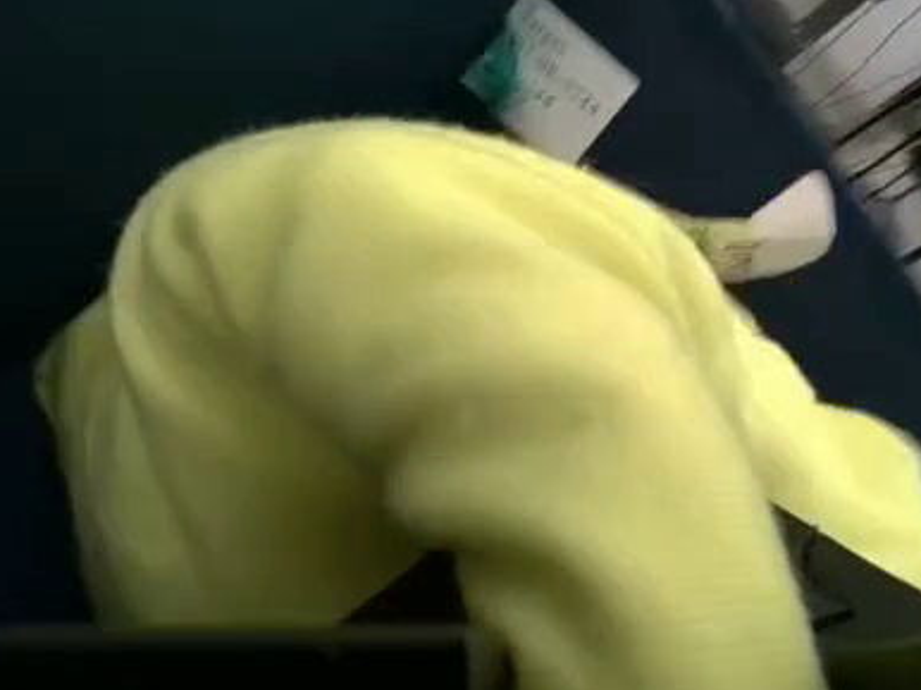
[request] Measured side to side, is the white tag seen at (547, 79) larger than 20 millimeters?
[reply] yes
